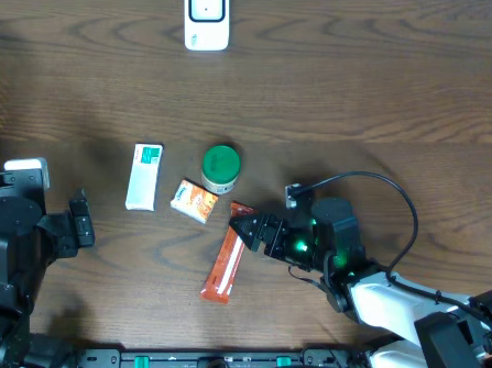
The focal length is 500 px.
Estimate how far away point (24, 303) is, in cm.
51.3
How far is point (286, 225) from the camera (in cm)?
80.3
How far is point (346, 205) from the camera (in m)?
0.721
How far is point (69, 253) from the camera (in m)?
0.613
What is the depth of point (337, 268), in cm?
72.0
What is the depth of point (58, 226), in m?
0.592
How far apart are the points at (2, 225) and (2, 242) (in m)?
0.021
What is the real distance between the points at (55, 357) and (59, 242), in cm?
19.0
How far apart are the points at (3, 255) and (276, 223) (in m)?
0.467
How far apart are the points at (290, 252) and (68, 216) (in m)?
0.378
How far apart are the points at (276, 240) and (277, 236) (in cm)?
0.5
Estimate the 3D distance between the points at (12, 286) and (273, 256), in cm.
44.3
